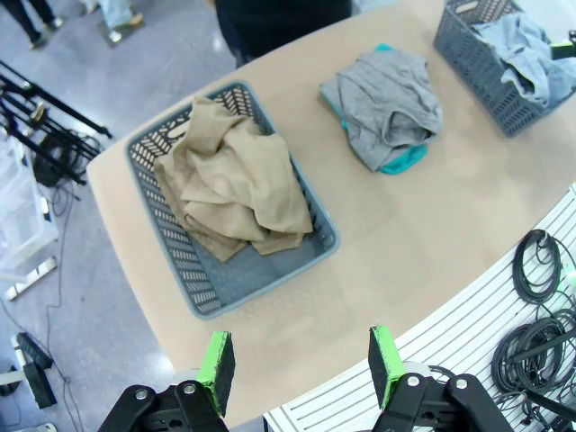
In this picture, how far from the camera is the tan-filled dark grey lattice basket at pixel 217,282, in m? Leave out the unit.
0.540

distance from camera to the surface at 149,279, in m? Leave out the unit.
0.553

Is the gap between the camera and the surface at 453,83 smaller than 1 meter? (yes/no)
Yes

Determine whether the surface at 99,316 or the surface at 113,184 is closer to the camera.
surface at 113,184

the depth at the surface at 40,75, in m? Leave out the unit.
1.751

Say which is nearer to the lens: the surface at 302,93 or the surface at 119,65.
surface at 302,93

